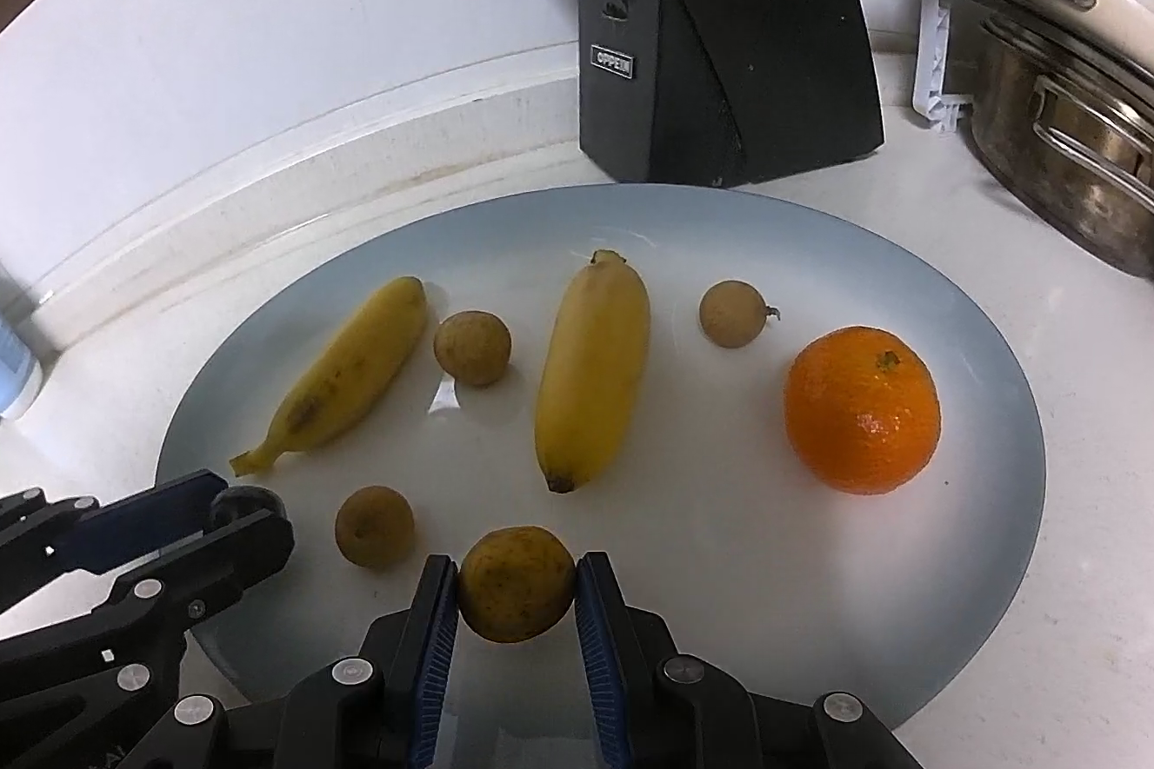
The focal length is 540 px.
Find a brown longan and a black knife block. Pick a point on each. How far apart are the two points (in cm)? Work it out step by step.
Brown longan: pixel (518, 585), depth ≈ 11.0 cm
Black knife block: pixel (717, 5), depth ≈ 16.0 cm
Offset in the image plane ≈ 22.6 cm
Depth offset = 16.0 - 11.0 = 5.0 cm
Straight-line distance = sqrt(offset in the image plane^2 + depth offset^2) = sqrt(22.6^2 + 5.0^2) = 23.1 cm
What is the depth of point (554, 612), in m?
0.112
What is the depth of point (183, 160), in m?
0.269
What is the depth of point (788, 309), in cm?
17.9
